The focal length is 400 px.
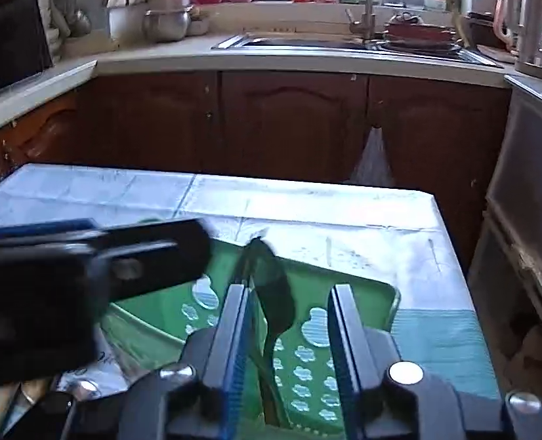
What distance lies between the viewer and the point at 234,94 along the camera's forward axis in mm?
962

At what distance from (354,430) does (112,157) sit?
1137 mm

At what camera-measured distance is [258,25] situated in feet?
4.446

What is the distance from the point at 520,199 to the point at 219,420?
93.5 centimetres

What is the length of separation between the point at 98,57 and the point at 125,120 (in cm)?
21.6

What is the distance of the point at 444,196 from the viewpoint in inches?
40.38

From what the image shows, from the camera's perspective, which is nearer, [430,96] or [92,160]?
[430,96]

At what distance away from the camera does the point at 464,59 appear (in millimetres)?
947

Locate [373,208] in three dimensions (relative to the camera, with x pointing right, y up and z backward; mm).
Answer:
(127, 13, -489)

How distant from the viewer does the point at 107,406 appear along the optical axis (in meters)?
0.075

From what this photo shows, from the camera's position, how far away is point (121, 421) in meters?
0.067

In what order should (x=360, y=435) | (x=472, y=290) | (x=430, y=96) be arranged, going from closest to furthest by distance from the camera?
(x=360, y=435) → (x=430, y=96) → (x=472, y=290)

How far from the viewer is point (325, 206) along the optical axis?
0.497m

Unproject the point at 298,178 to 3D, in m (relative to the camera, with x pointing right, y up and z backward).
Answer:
(0.074, 0.109, -1.058)

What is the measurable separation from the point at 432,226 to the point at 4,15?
1003 millimetres

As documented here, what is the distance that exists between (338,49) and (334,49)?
1.0cm

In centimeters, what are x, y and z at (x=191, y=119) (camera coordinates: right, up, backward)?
(-20.9, 26.0, -100.7)

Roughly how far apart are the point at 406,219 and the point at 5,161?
2.447 ft

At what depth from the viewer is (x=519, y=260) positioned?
0.741m

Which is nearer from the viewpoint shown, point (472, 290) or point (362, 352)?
point (362, 352)

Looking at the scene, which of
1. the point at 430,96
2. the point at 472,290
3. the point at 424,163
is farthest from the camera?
the point at 472,290

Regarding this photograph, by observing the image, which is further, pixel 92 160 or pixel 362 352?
pixel 92 160

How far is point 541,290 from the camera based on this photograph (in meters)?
0.647
